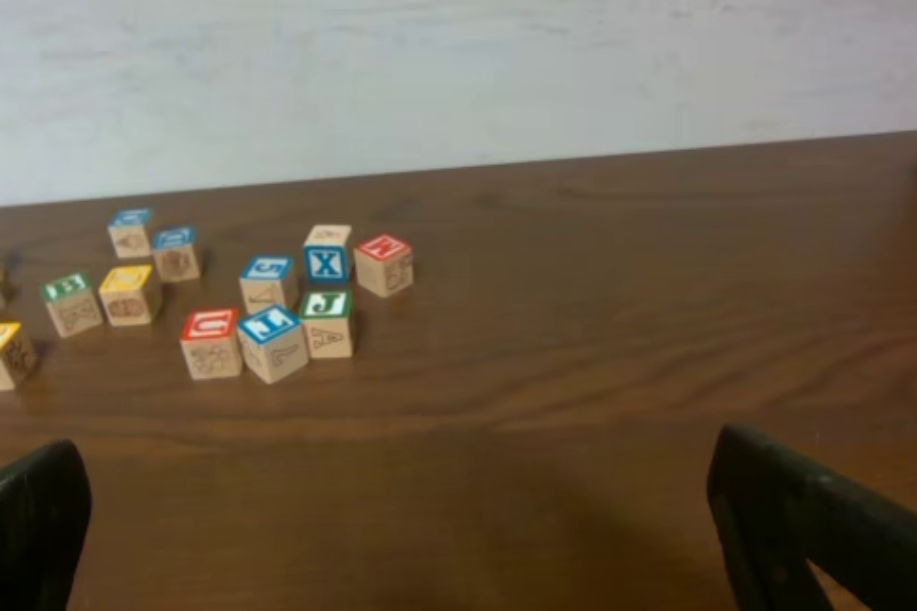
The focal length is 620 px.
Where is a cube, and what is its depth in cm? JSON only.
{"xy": [271, 330], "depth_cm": 35.6}
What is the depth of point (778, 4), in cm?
55.9
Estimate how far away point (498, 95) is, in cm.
58.9
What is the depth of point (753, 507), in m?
0.084
